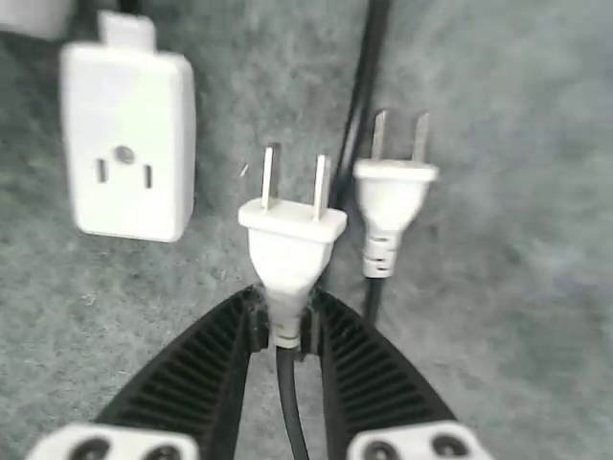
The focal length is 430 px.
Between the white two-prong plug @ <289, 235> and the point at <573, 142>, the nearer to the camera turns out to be the white two-prong plug @ <289, 235>.
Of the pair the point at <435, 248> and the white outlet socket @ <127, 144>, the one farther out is the point at <435, 248>.
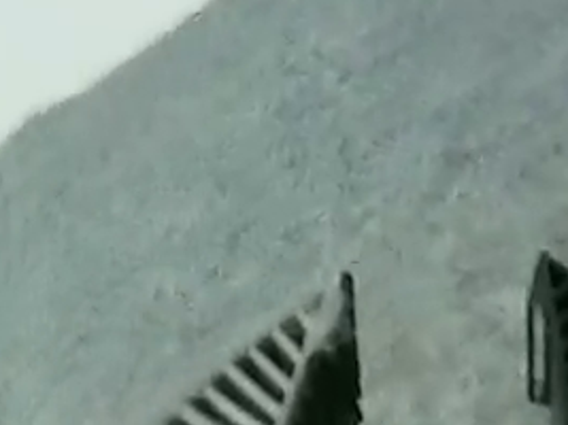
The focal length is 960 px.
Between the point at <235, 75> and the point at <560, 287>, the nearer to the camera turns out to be the point at <560, 287>.
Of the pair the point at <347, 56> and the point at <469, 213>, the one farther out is the point at <347, 56>.
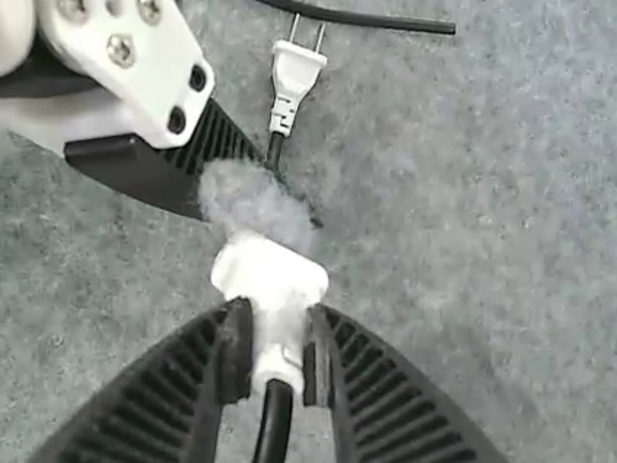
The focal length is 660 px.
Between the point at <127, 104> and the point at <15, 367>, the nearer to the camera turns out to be the point at <127, 104>.
